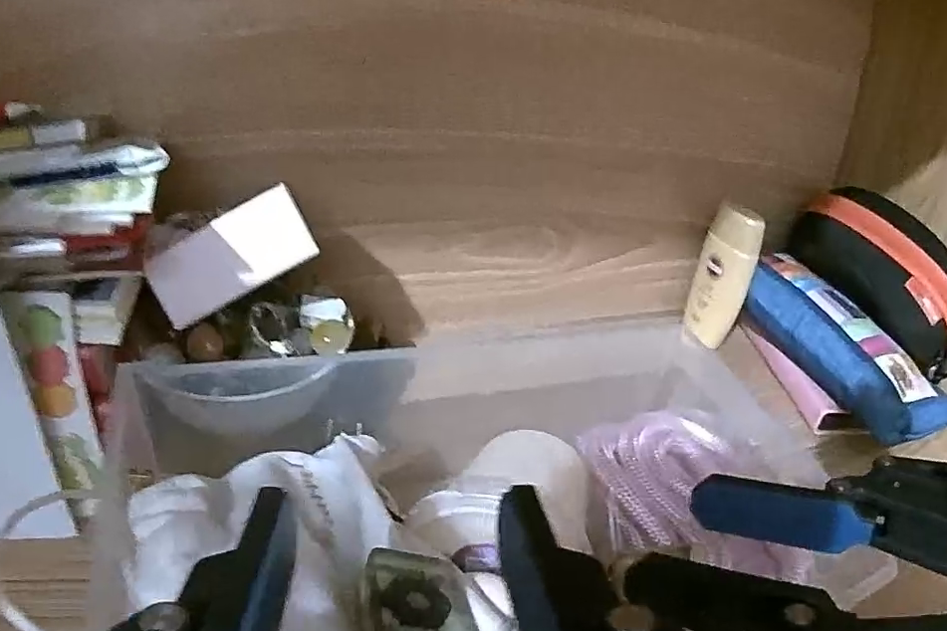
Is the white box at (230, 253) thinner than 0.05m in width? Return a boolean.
true
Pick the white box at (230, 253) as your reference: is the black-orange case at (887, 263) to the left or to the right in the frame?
right
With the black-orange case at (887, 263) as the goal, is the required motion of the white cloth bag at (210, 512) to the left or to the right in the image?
right
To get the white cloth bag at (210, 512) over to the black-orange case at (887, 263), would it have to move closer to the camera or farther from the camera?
farther
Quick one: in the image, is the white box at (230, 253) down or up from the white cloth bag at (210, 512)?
up
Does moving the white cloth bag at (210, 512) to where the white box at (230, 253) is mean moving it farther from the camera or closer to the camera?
farther
